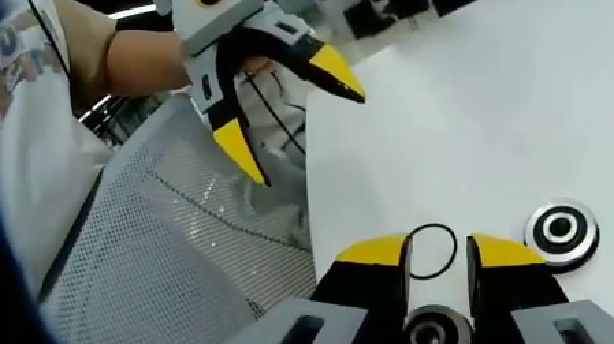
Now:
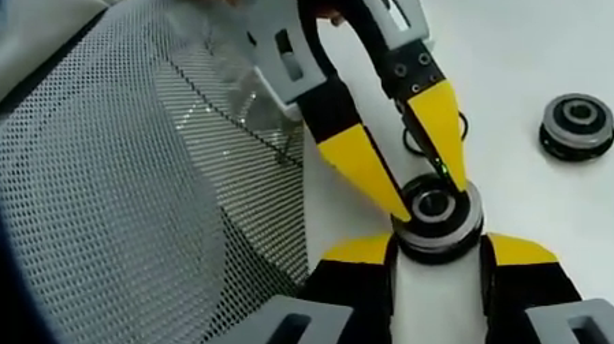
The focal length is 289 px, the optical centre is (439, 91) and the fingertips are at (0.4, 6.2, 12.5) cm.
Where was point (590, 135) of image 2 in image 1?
[570, 252]
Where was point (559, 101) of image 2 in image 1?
[538, 218]
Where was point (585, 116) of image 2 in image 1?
[565, 232]
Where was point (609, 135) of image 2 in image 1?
[591, 238]
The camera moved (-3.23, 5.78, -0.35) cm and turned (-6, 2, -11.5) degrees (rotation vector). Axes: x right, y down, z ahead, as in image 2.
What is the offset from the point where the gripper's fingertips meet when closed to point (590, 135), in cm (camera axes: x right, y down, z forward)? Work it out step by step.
Same point in image 1: (570, 252)
Lens distortion: too large to triangulate
Estimated depth ≈ 13.4 cm
Right of the camera ≈ 7.8 cm
Down from the camera ≈ 2.3 cm
From the fingertips = (right, down, depth) - fingertips = (7.8, 2.3, 13.4) - (0.4, 6.2, 12.5) = (7.4, -3.9, 0.9) cm
Would the fingertips close on that exact spot? no
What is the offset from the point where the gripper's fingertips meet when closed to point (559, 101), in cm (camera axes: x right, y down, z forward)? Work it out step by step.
Same point in image 1: (538, 218)
Lens distortion: too large to triangulate
Estimated depth ≈ 15.9 cm
Right of the camera ≈ 7.0 cm
Down from the camera ≈ 0.6 cm
From the fingertips = (right, down, depth) - fingertips = (7.0, 0.6, 15.9) - (0.4, 6.2, 12.5) = (6.6, -5.6, 3.4) cm
Would the fingertips close on that exact spot? no
